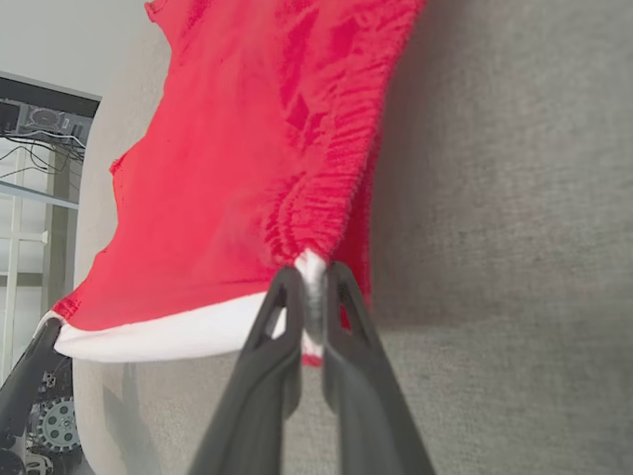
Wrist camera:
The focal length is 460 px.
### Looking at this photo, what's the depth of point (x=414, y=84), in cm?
14.7 centimetres

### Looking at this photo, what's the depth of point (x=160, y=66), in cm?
39.2 centimetres

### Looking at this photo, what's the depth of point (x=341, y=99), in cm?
15.0 centimetres

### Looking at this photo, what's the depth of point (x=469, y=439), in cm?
12.8 centimetres

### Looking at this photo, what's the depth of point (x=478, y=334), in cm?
12.5 centimetres

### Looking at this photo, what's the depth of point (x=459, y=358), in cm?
12.9 centimetres

